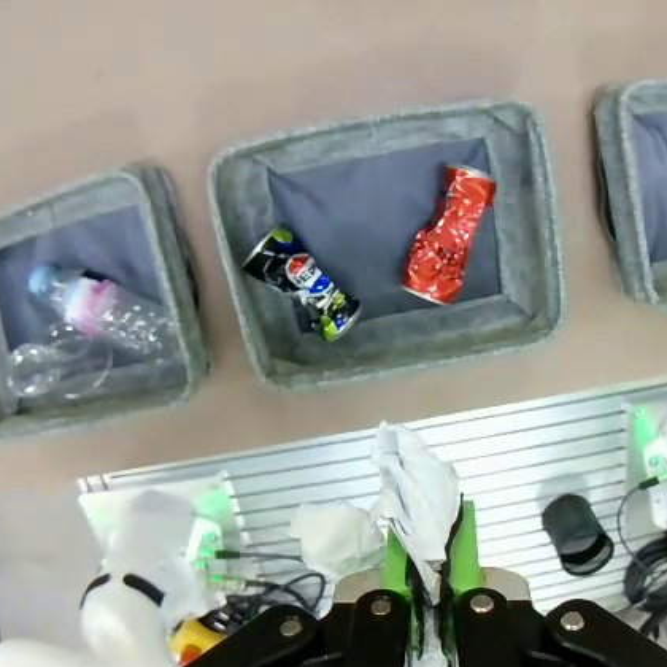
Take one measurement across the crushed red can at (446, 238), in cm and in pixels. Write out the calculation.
Physical size ≈ 12.2 cm
Edges: (424, 299), (471, 171)
Size in pixels = √((471 - 424)² + (299 - 171)²) = 136 px
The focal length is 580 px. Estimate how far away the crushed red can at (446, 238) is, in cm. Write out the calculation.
Distance from the camera = focal length × physical size / size in pixels = 580 × 12.2 / 136 = 52.0 cm
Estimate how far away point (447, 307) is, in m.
0.567
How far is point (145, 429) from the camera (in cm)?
60.2
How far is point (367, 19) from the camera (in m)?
0.460
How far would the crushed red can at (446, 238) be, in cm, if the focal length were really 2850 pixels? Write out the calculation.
Distance from the camera = focal length × physical size / size in pixels = 2850 × 12.2 / 136 = 255.7 cm
